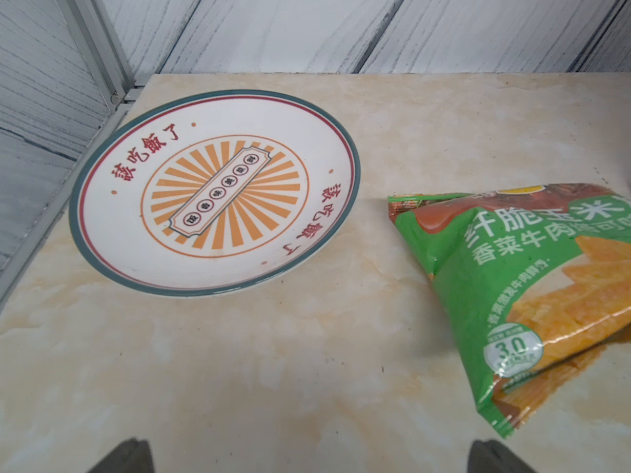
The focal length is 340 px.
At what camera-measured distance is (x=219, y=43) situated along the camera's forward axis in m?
0.362

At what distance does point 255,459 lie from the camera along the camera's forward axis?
0.152m

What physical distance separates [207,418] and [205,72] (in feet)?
1.113

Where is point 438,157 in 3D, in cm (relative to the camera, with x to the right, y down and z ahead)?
(9.7, -5.8, 28.2)

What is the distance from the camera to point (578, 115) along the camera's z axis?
318mm

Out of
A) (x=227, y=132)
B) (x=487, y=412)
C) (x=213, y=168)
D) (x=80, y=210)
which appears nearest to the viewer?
(x=487, y=412)

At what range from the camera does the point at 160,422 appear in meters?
0.160

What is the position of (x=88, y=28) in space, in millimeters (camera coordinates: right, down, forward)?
(-223, -190, 336)

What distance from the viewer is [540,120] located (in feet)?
1.028

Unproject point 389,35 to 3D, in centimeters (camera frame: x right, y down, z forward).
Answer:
(7.4, -19.0, 36.3)

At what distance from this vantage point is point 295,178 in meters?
0.256

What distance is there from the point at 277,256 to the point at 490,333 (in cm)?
11.5

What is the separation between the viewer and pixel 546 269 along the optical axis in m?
0.156

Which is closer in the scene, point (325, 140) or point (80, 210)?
point (80, 210)

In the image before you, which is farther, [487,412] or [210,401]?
[210,401]

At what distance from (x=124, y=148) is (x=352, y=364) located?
0.745 ft

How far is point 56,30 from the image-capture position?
328mm

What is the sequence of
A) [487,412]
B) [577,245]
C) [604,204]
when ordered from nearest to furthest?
[487,412], [577,245], [604,204]

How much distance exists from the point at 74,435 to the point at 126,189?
153 millimetres

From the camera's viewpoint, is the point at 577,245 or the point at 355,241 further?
the point at 355,241

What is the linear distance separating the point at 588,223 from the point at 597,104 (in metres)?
0.224

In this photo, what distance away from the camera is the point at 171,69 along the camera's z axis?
0.378m

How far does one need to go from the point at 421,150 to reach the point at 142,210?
0.219 metres
